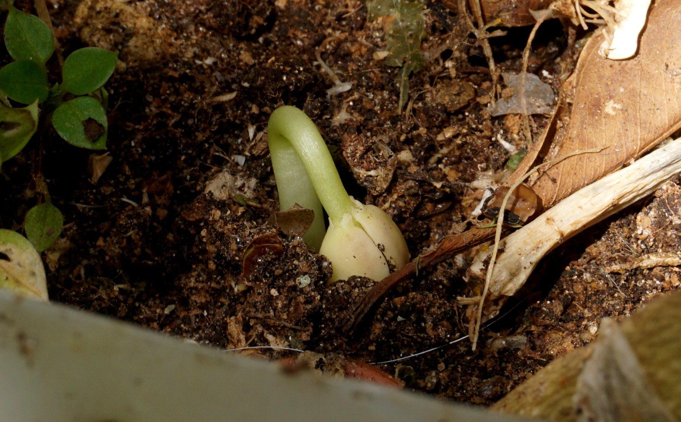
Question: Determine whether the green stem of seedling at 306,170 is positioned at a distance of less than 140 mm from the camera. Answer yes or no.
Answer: yes

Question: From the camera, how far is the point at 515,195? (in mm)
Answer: about 82 mm

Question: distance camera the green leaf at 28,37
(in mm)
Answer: about 78 mm

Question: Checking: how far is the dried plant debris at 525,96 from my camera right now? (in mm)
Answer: about 94 mm

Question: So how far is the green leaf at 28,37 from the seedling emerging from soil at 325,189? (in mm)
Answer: about 37 mm

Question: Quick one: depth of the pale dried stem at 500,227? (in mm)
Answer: about 79 mm

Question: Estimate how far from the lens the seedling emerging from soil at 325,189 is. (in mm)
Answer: about 81 mm

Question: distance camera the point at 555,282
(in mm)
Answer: about 84 mm

